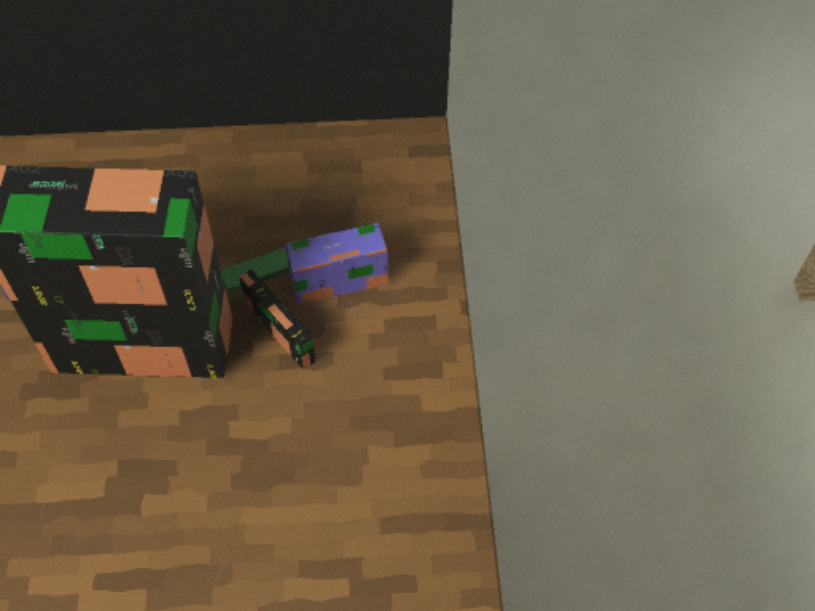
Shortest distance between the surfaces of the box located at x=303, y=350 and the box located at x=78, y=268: 0.6 inches
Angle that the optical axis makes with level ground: 57°
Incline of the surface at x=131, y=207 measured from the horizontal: 0°
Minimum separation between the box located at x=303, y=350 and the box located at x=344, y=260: 0.9 inches
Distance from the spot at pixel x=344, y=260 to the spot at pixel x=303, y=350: 3.2 inches
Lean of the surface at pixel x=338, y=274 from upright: 0°
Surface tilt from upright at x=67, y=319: 0°
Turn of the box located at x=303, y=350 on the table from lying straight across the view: 50°
